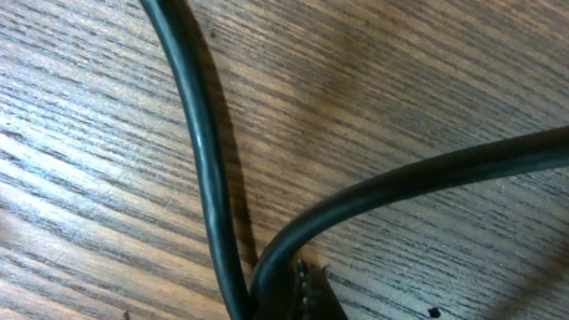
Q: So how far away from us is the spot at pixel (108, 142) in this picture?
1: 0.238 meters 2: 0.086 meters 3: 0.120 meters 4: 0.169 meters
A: 2
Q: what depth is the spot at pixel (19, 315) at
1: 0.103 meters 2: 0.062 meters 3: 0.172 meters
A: 1
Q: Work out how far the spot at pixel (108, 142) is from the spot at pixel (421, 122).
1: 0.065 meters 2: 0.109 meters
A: 1
